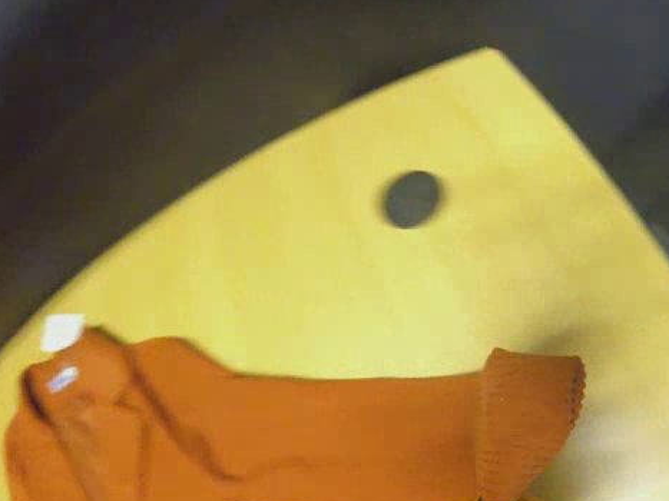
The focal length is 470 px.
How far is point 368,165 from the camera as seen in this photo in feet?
1.278

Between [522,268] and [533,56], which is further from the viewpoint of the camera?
[533,56]

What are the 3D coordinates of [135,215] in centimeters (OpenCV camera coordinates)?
(-22.8, -4.7, 48.2)

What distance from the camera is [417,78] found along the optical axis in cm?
41.8

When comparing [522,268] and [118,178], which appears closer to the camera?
[522,268]

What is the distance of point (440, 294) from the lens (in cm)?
30.8

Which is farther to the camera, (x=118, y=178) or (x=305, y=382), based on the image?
(x=118, y=178)

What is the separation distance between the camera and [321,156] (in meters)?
0.419

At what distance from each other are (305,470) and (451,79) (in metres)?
0.393

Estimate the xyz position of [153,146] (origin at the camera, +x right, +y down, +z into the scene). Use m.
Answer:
(-0.177, -0.109, 0.403)

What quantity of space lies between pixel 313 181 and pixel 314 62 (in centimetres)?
11.9

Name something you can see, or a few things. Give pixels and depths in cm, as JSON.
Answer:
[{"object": "table", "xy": [470, 281], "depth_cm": 30.3}]

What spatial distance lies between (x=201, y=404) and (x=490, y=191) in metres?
0.299

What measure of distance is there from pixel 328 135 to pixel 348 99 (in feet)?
0.146

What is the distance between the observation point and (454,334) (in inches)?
11.46

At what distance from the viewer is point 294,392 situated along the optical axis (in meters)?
0.320

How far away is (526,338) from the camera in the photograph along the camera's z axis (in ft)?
0.877

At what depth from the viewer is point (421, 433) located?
26.8cm
